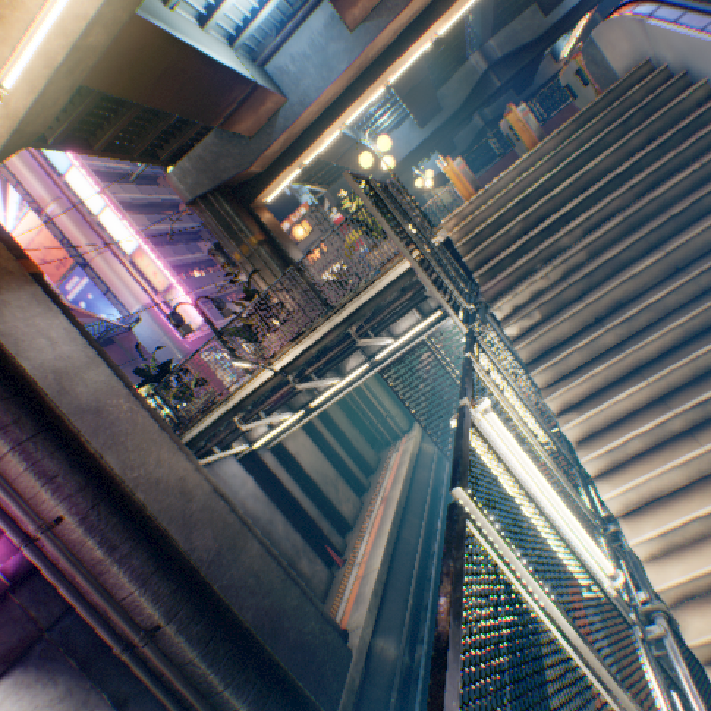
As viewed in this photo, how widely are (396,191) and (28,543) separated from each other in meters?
8.79

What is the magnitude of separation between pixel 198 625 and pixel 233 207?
16654 millimetres

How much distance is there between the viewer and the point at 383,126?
34473 millimetres

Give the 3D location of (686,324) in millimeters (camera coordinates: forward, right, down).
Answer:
(4898, 3549, -332)

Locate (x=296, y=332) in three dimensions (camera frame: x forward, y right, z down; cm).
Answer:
(1029, -127, -52)

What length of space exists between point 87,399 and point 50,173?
31161 mm

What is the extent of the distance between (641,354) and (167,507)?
27.4ft

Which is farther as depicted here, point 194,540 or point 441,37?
point 441,37

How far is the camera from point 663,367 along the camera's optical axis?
15.7 feet

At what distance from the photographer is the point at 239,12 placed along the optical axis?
14797 millimetres

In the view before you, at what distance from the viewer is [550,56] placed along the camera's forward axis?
5479 centimetres

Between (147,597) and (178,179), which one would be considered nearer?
(147,597)

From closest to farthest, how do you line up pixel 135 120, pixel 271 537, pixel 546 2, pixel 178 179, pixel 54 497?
pixel 54 497 → pixel 271 537 → pixel 135 120 → pixel 178 179 → pixel 546 2

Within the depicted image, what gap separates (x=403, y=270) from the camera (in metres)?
9.34

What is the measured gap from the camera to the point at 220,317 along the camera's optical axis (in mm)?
38643

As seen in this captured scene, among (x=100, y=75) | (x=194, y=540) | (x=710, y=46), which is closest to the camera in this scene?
(x=710, y=46)

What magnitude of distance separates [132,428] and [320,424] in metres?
9.76

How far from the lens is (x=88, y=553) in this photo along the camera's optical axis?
8343mm

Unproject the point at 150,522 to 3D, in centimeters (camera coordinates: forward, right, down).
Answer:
(887, -379, 309)

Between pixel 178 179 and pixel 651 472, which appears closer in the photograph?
pixel 651 472

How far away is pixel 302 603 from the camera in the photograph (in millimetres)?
10264

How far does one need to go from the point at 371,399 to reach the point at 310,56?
546 inches

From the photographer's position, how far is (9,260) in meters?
9.55
